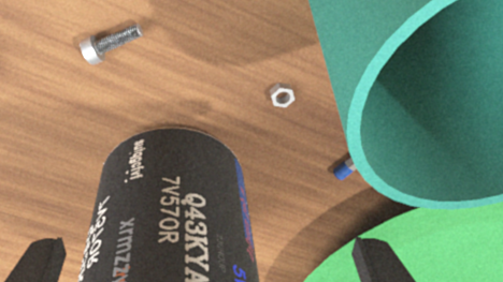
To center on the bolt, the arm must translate left.
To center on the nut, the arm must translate right.
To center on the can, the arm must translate left.
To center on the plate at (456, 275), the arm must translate right.
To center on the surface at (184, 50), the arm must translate left.
